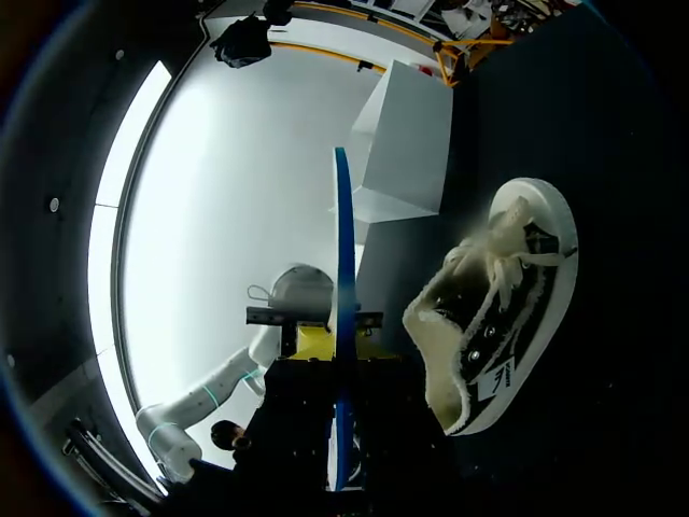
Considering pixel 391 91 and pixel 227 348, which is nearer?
pixel 391 91

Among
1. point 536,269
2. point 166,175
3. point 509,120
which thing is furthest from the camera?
point 166,175

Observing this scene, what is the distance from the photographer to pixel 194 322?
140.6cm

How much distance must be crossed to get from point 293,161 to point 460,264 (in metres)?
1.476

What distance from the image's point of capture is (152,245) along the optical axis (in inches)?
50.38

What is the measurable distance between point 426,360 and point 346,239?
154mm

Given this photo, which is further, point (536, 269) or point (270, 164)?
point (270, 164)

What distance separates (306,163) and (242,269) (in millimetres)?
845

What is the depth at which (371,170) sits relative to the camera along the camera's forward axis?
325 mm

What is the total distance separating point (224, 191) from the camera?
1367 mm

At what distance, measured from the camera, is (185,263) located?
4.462 ft

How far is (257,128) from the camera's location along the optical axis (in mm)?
1334

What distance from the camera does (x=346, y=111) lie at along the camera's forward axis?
4.532 feet

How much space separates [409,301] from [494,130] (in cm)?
31.3

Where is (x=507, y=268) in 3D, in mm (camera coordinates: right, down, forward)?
(107, 8, 123)

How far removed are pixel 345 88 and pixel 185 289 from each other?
1.888m

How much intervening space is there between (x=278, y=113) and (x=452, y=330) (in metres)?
1.691

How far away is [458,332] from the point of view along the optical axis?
0.411ft

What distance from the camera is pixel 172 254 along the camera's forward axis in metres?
1.329

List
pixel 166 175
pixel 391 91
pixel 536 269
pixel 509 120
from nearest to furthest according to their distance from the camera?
pixel 536 269
pixel 509 120
pixel 391 91
pixel 166 175

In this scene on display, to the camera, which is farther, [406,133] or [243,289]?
[243,289]

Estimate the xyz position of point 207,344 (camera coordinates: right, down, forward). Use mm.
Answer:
(-1080, 686, 1441)

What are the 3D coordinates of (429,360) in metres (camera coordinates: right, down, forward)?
(0.078, 0.097, 0.187)
